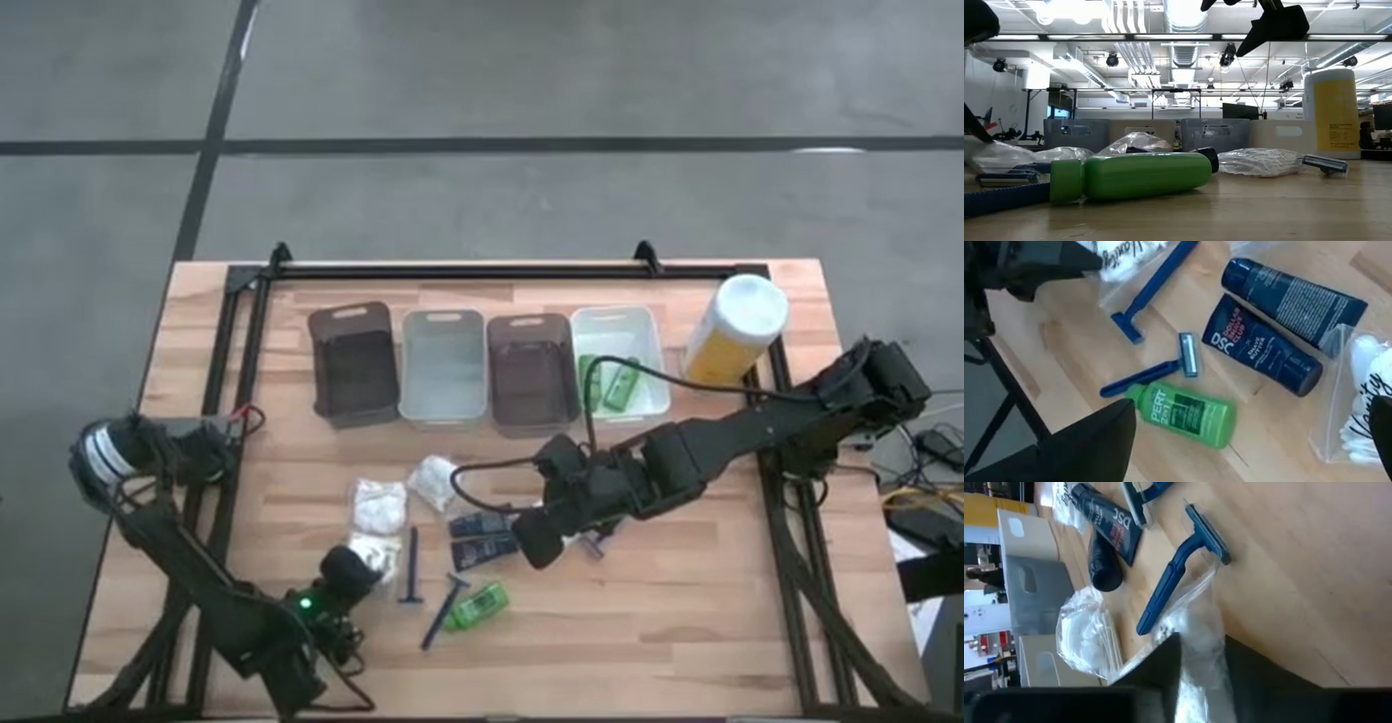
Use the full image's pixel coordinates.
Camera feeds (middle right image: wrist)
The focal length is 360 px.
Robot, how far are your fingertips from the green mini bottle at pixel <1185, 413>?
Approx. 7.0 inches.
